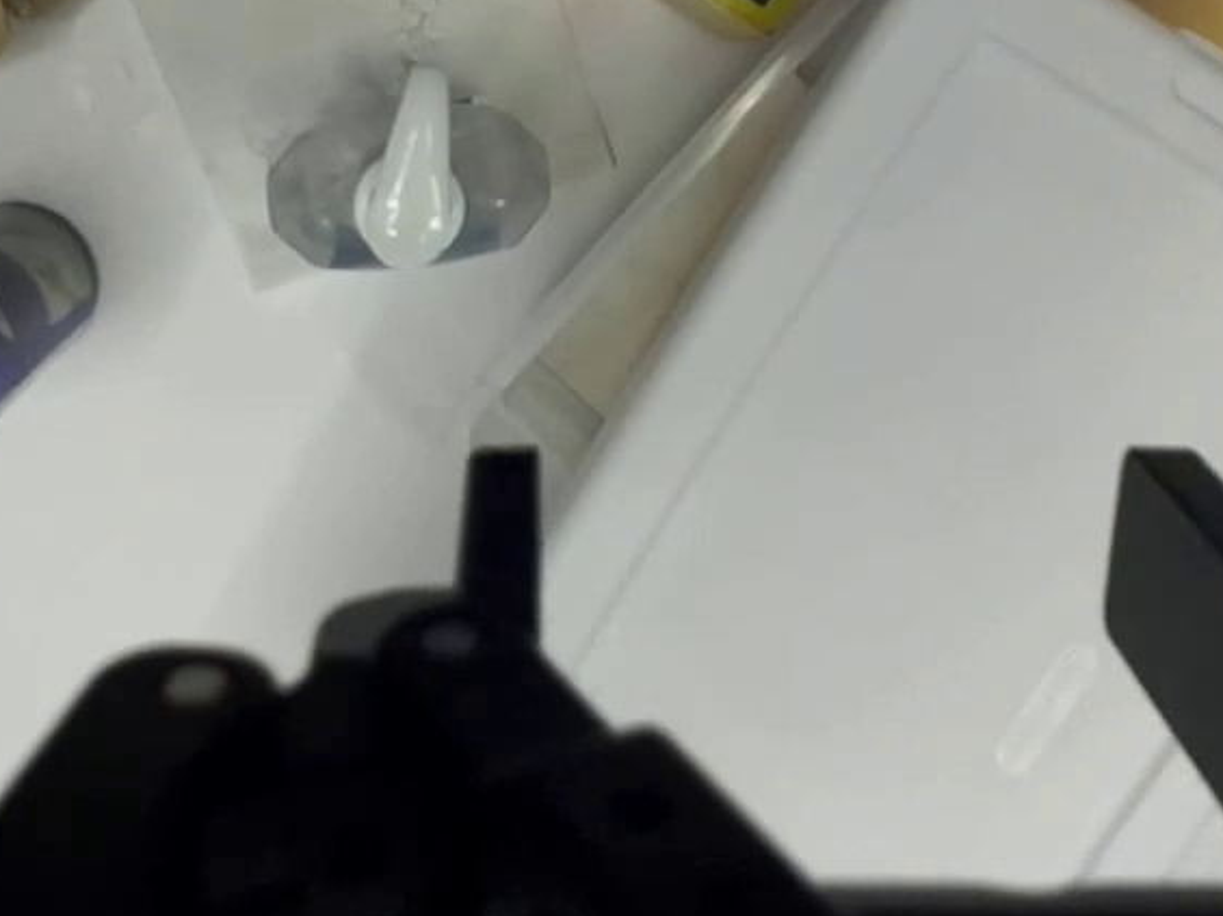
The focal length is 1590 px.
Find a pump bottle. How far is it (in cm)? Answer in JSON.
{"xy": [414, 193], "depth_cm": 34.4}
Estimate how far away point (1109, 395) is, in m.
0.42
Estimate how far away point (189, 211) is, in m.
0.51
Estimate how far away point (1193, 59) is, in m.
0.40
